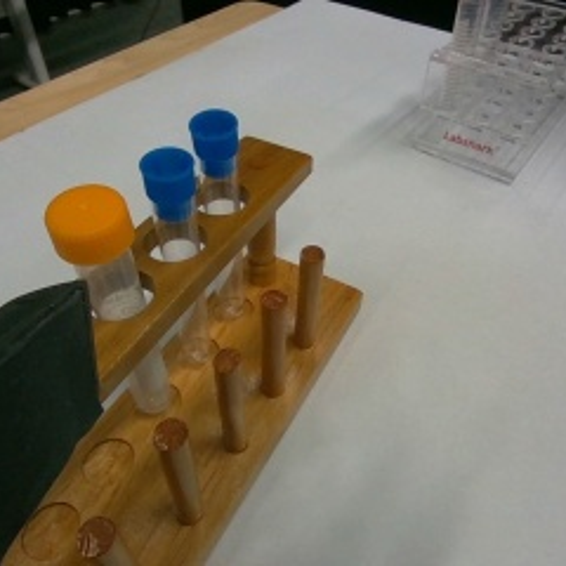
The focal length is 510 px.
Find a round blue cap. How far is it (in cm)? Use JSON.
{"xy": [166, 163], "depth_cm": 15.5}
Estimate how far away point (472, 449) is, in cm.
22.2
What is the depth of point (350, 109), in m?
0.43
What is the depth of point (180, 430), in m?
0.14
